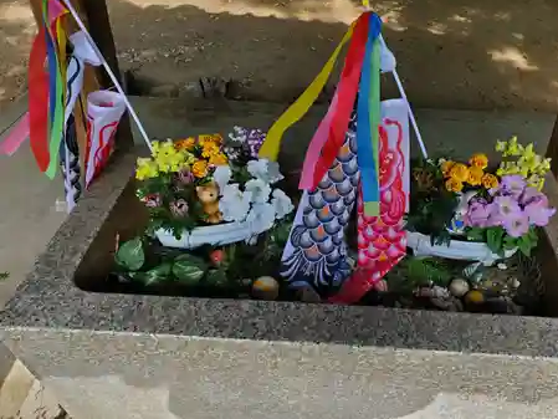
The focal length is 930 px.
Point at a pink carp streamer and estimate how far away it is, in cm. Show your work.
Pixel: (392, 208)
Opposite edges: (357, 300), (402, 101)
Size in pixels = √((402 - 357)² + (300 - 101)²) = 204 px
Real size ≈ 39.9 cm
Distance from the camera = focal length · real size / size in pixels = 930 · 39.9 / 204 = 181.9 cm
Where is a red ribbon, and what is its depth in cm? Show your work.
Pixel: (344, 97)
Opposite edges: (316, 187), (368, 13)
Size in pixels = √((368 - 316)² + (187 - 13)²) = 182 px
Real size ≈ 33.0 cm
Distance from the camera = focal length · real size / size in pixels = 930 · 33.0 / 182 = 168.6 cm
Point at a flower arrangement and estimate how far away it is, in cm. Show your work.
Pixel: (211, 183)
Opposite edges: (137, 182), (288, 197)
Size in pixels = √((288 - 137)² + (197 - 182)²) = 152 px
Real size ≈ 30.7 cm
Distance from the camera = focal length · real size / size in pixels = 930 · 30.7 / 152 = 187.8 cm
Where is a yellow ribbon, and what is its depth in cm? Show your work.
Pixel: (300, 105)
Opposite edges: (262, 157), (354, 23)
Size in pixels = √((354 - 262)² + (157 - 23)²) = 163 px
Real size ≈ 30.5 cm
Distance from the camera = focal length · real size / size in pixels = 930 · 30.5 / 163 = 174.0 cm
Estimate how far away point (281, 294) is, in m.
1.850
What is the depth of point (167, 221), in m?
1.840
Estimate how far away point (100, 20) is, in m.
2.173
